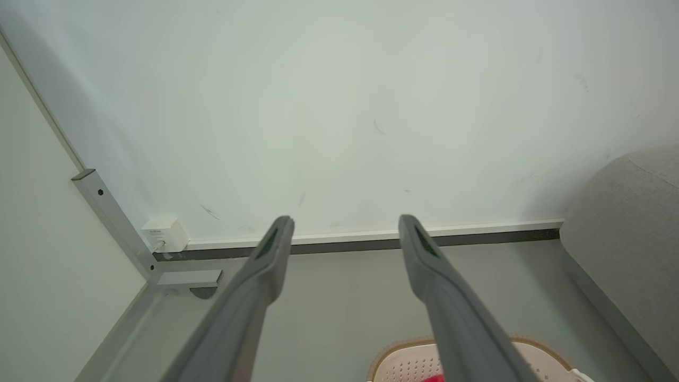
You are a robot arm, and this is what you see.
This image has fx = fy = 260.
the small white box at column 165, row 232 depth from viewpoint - 71.9 centimeters
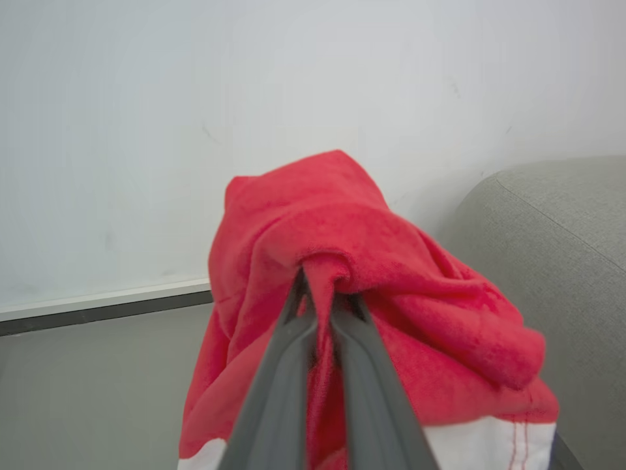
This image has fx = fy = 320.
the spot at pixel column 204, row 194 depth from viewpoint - 58.0 centimeters
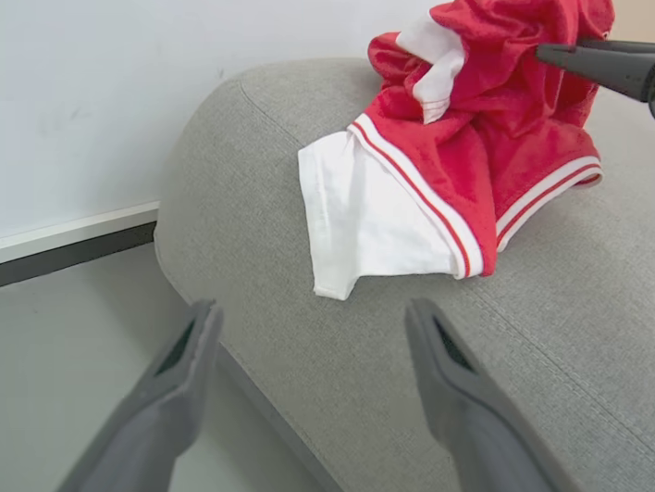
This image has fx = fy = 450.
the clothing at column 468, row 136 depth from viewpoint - 36.4 centimeters
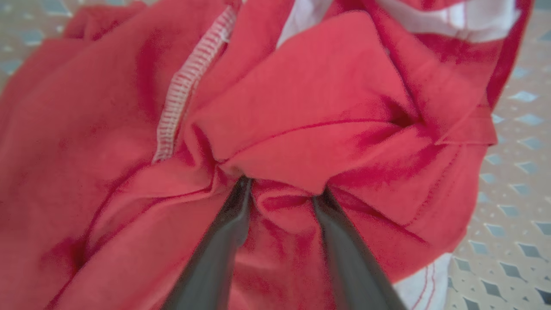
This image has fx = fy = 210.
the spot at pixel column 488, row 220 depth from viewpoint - 10.2 centimeters
